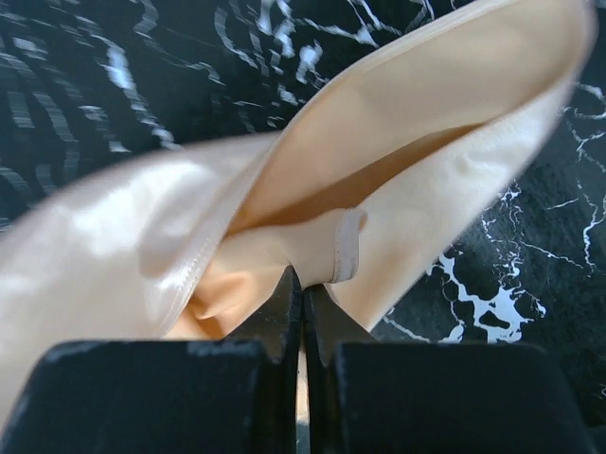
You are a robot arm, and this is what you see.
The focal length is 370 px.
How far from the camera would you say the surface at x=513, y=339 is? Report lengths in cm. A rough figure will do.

23 centimeters.

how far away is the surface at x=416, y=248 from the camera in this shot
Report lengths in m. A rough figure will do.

0.21 meters.

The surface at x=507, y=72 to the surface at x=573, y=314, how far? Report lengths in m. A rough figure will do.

0.14 meters.

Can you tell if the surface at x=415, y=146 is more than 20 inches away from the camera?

Nope.

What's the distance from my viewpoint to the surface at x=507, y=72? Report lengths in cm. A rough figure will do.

19 centimeters.

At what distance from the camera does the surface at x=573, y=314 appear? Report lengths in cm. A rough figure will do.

21 centimeters.

